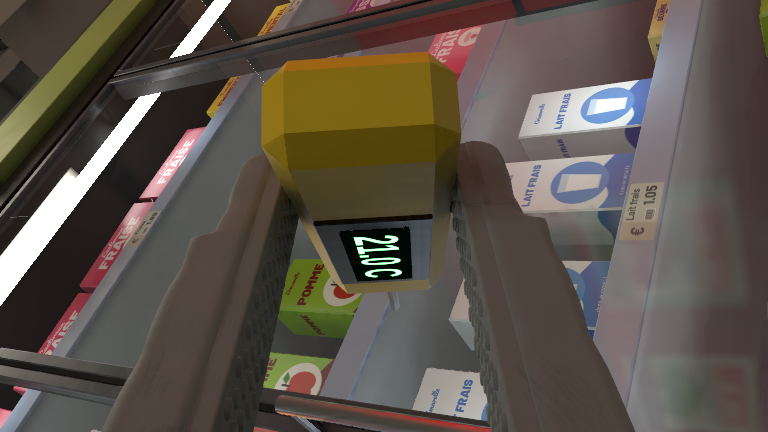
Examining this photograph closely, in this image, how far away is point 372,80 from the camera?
0.127 meters

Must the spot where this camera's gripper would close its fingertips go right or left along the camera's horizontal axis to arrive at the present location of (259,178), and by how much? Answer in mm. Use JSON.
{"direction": "left", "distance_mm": 24}

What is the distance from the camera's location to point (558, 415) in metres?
0.085

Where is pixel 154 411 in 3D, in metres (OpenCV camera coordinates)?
(-0.029, 0.025, 0.090)

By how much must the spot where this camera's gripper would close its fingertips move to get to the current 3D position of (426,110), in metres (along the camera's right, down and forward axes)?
(0.010, -0.010, -0.044)

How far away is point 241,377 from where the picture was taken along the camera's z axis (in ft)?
0.343

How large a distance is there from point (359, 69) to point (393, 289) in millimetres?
113

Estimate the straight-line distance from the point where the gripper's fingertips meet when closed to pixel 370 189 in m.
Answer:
0.029

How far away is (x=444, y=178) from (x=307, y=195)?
1.07 inches

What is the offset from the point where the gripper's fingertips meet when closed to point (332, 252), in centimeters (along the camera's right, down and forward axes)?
(-1.0, 1.7, 1.0)

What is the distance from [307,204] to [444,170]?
0.096 ft

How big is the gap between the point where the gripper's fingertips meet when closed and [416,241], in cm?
1.8

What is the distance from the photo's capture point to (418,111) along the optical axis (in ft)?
0.408

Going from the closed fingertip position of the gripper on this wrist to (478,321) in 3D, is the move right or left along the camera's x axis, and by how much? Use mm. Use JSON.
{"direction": "right", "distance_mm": 18}

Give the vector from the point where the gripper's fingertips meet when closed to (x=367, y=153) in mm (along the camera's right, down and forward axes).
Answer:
(0, -3, -42)

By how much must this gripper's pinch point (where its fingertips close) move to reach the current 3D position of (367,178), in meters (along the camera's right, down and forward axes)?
(0.000, 0.001, -0.035)

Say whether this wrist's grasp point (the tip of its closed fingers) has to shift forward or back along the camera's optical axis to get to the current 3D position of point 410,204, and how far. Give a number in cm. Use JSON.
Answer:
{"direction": "back", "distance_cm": 1.9}

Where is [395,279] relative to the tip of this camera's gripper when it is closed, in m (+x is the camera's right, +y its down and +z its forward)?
(0.006, 0.027, 0.042)

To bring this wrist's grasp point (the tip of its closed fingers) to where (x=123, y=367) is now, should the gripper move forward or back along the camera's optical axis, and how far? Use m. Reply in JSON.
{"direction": "forward", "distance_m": 0.666}

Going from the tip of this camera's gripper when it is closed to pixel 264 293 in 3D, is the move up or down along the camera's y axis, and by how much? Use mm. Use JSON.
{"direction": "down", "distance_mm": 21}
